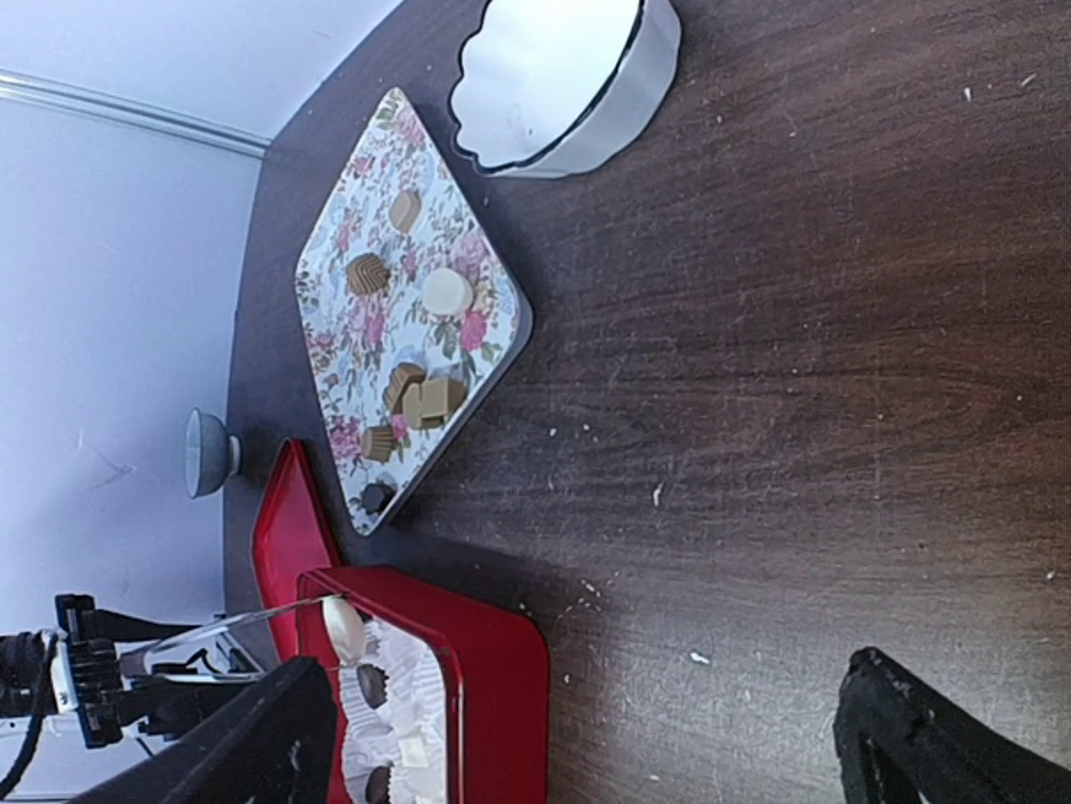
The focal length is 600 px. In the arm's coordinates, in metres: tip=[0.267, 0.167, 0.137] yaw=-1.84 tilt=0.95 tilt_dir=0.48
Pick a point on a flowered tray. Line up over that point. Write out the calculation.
Flowered tray: pixel (360, 335)
Going straight down, the gripper lands at: (844, 592)
Offset right in the picture ≈ -0.336 m
Offset up in the picture ≈ 0.162 m
Picture right, in the arm's axes = (cos(yaw), sin(yaw)) = (cos(-1.84), sin(-1.84)) = (-0.266, -0.964)
Picture up, in the arm's axes = (-sin(yaw), cos(yaw)) = (0.964, -0.266)
Move = offset right · picture right + offset up · picture up = -0.336 · (-0.266, -0.964) + 0.162 · (0.964, -0.266) = (0.246, 0.281) m
New position = tip + move = (0.267, 0.167) + (0.246, 0.281) = (0.513, 0.448) m
Distance to move = √(0.246² + 0.281²) = 0.373 m
Lined up to begin with (within 0.02 m)? 0.373 ≥ 0.02, so no
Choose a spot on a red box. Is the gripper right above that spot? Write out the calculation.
Red box: pixel (489, 649)
Going straight down, the gripper lands at: (844, 592)
Offset right in the picture ≈ -0.148 m
Offset up in the picture ≈ -0.031 m
Picture right, in the arm's axes = (cos(yaw), sin(yaw)) = (cos(-1.84), sin(-1.84)) = (-0.266, -0.964)
Picture up, in the arm's axes = (-sin(yaw), cos(yaw)) = (0.964, -0.266)
Move = offset right · picture right + offset up · picture up = -0.148 · (-0.266, -0.964) + (-0.031) · (0.964, -0.266) = (0.009, 0.151) m
New position = tip + move = (0.267, 0.167) + (0.009, 0.151) = (0.276, 0.318) m
Distance to move = √(0.009² + 0.151²) = 0.151 m
Lined up (within 0.02 m)? 0.151 ≥ 0.02, so no
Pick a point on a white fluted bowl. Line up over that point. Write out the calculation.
White fluted bowl: pixel (569, 64)
Going straight down, the gripper lands at: (844, 592)
Offset right in the picture ≈ -0.108 m
Offset up in the picture ≈ 0.268 m
Picture right, in the arm's axes = (cos(yaw), sin(yaw)) = (cos(-1.84), sin(-1.84)) = (-0.266, -0.964)
Picture up, in the arm's axes = (-sin(yaw), cos(yaw)) = (0.964, -0.266)
Move = offset right · picture right + offset up · picture up = -0.108 · (-0.266, -0.964) + 0.268 · (0.964, -0.266) = (0.287, 0.033) m
New position = tip + move = (0.267, 0.167) + (0.287, 0.033) = (0.554, 0.200) m
Distance to move = √(0.287² + 0.033²) = 0.289 m
Lined up to begin with (within 0.02 m)? 0.289 ≥ 0.02, so no
